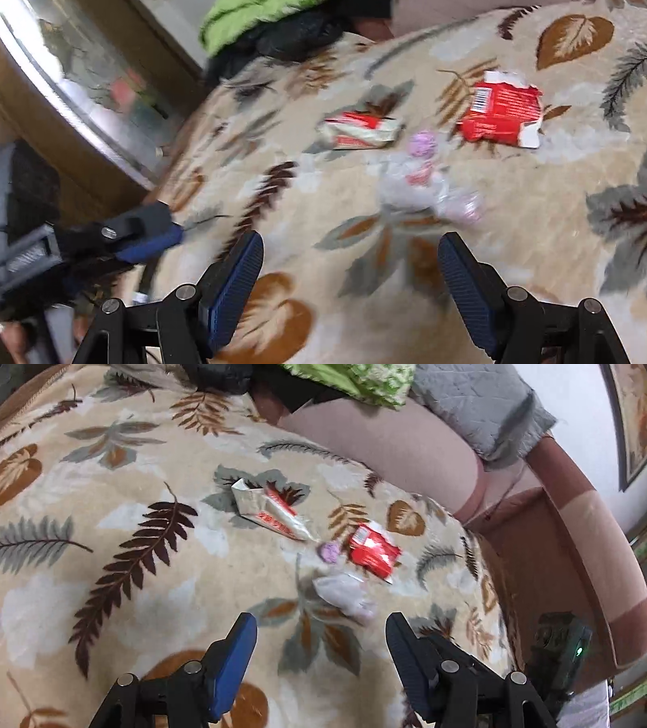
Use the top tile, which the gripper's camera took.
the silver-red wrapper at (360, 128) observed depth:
0.327 metres
